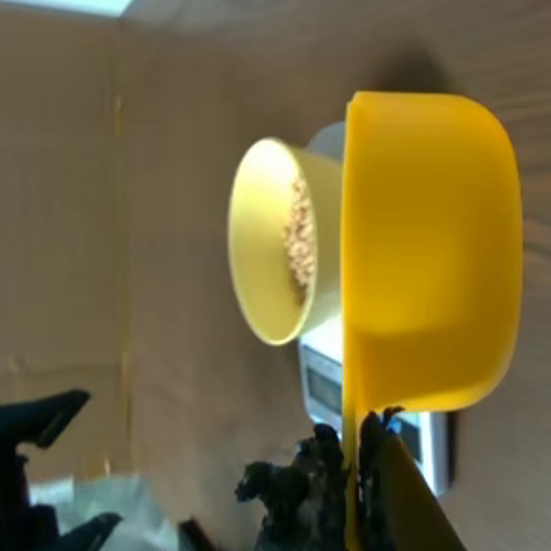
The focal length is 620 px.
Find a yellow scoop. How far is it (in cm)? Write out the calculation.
Pixel: (430, 209)
Edges: (431, 95), (431, 409)
Span in pixels = 409 − 95 = 314 px
Actual span ≈ 5.9 cm
Depth = focal length × actual span / span in pixels = 620 × 5.9 / 314 = 11.6 cm
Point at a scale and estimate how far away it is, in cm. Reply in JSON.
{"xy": [422, 428], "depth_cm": 34.7}
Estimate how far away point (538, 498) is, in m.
0.304
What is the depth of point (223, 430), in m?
0.689
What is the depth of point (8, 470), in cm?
45.0
